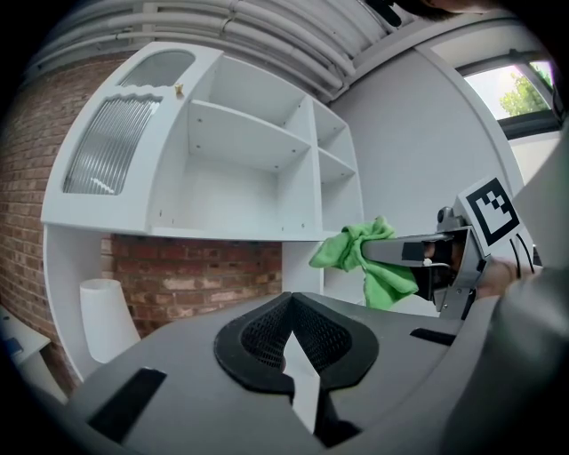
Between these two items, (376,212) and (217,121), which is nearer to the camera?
(217,121)

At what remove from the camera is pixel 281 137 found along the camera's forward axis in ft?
1.251

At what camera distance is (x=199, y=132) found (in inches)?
12.71

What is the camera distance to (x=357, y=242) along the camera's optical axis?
17.0cm

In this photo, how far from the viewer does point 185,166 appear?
39.4 centimetres

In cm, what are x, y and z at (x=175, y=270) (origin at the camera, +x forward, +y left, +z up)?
(40.8, 42.1, -16.7)

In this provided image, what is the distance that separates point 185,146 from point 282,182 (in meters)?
0.393

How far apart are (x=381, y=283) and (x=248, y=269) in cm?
52.7

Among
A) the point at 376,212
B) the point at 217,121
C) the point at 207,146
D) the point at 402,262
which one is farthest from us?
the point at 376,212

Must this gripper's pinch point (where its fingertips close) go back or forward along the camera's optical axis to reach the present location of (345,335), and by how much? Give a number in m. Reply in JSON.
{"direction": "back", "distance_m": 0.056}

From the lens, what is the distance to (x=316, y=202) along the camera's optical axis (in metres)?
0.403

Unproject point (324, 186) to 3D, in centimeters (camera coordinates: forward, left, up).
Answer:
(72.8, -21.3, 22.9)

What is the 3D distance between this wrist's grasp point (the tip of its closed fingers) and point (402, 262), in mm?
120

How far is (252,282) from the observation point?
1.863 ft

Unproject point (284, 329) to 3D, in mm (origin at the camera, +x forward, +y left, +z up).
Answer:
(89, 3, -80)

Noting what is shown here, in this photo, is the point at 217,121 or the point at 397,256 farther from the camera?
the point at 217,121

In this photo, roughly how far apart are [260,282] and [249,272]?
0.071 meters

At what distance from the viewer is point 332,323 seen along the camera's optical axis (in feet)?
0.210

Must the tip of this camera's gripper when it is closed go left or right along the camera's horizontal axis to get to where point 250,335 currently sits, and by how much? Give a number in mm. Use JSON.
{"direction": "left", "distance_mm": 28}

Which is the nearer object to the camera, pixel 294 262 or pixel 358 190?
pixel 294 262

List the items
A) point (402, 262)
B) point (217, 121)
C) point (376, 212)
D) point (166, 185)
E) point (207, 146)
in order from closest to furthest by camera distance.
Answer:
point (402, 262) → point (166, 185) → point (217, 121) → point (207, 146) → point (376, 212)

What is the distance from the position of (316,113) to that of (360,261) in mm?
724

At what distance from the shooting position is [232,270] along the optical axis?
528mm

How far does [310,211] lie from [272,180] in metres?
0.290

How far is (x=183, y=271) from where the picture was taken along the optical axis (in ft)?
1.392

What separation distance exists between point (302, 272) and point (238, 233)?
274 millimetres

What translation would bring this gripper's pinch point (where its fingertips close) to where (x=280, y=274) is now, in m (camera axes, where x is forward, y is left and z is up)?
(0.539, 0.042, -0.185)
